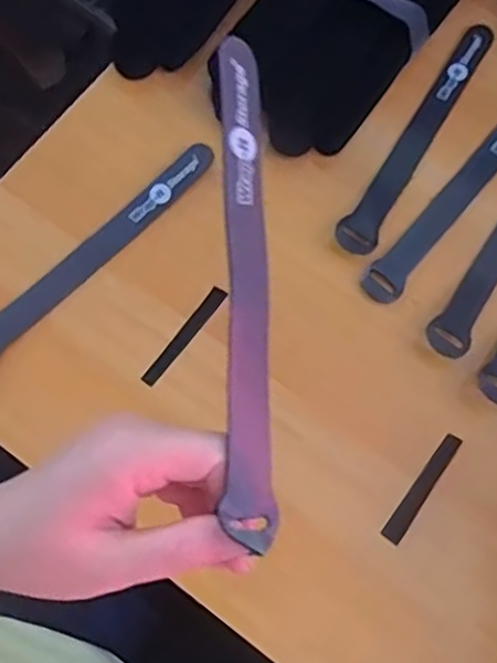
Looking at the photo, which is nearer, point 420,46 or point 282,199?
point 282,199

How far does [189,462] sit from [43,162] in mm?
262

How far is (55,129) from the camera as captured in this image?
433 mm

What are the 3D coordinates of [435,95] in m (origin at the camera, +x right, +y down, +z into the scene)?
(0.130, -0.163, 0.465)

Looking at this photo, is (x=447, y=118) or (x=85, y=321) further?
(x=447, y=118)

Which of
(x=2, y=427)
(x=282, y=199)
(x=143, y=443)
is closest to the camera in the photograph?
(x=143, y=443)

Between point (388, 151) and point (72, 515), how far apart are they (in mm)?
320

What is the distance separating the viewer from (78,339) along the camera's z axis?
393mm

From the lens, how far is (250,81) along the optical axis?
0.272 metres

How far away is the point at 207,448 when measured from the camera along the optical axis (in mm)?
247

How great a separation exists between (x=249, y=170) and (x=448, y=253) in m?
0.206

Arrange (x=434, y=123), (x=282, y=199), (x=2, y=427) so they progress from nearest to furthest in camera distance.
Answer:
(x=2, y=427) < (x=282, y=199) < (x=434, y=123)

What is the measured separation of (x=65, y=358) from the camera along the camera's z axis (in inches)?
15.29

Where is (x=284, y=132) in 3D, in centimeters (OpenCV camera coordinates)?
(2.3, -12.9, 43.5)

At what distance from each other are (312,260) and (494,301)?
11.7cm

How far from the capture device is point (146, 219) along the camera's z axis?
420mm

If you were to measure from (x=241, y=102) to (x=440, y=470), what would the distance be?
236mm

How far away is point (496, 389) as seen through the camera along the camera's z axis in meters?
0.388

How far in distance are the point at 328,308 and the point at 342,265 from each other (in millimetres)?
29

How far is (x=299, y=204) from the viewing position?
0.419 meters

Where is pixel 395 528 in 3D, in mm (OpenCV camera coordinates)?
(83, 111, 375)

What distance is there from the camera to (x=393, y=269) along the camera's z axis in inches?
16.45

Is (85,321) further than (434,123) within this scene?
No
